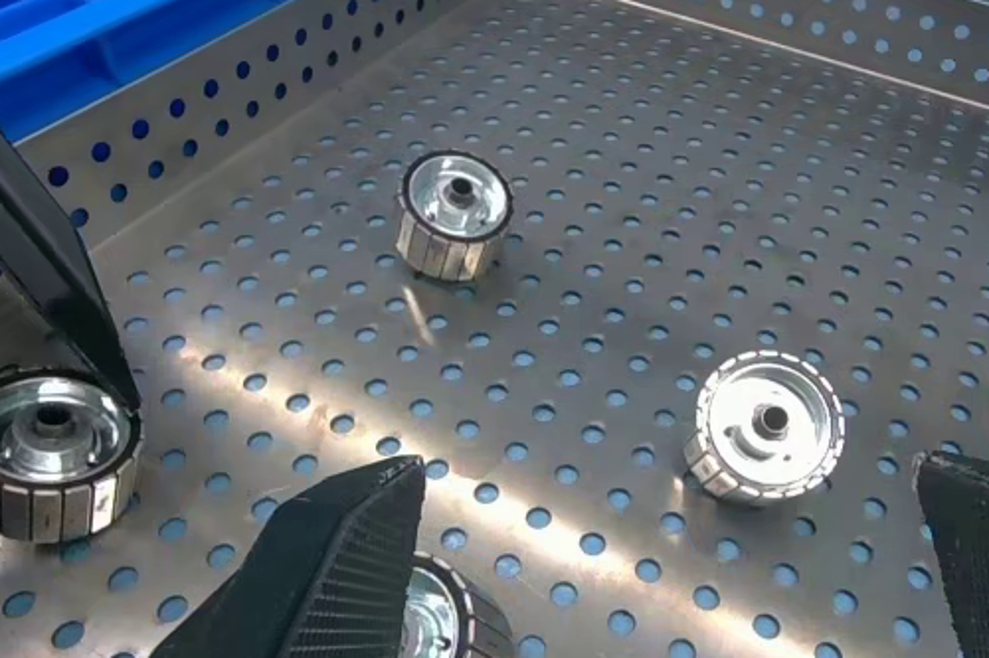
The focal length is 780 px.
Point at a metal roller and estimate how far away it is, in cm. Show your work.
Position in the image: (48, 443)
Edges: (51, 368), (51, 542)
Size in pixels = 542 − 368 = 174 px
True size ≈ 4.3 cm
Distance from the camera = focal length × true size / size in pixels = 780 × 4.3 / 174 = 19.3 cm
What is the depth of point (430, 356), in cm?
25.3
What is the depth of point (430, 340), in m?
0.257
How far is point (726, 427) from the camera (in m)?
0.223
